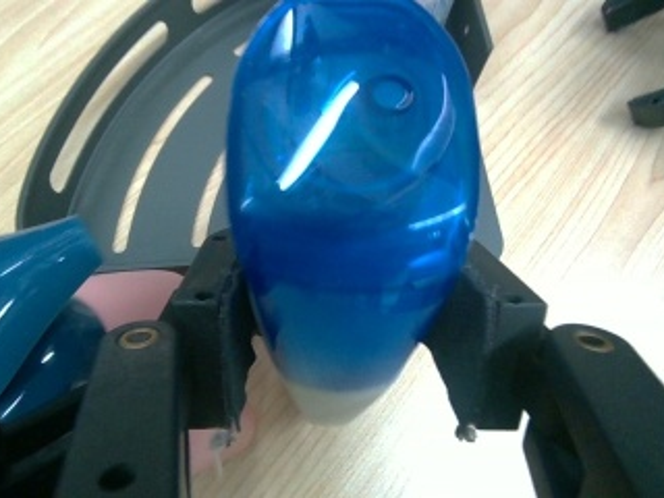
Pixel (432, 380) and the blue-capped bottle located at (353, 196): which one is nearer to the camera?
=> That's the blue-capped bottle located at (353, 196).
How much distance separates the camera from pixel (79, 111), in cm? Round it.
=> The depth is 21 centimetres.
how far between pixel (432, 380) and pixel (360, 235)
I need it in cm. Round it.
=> Somewhere around 15 centimetres.
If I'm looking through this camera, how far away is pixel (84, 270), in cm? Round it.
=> 7 centimetres or so.
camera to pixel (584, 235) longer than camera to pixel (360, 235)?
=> yes
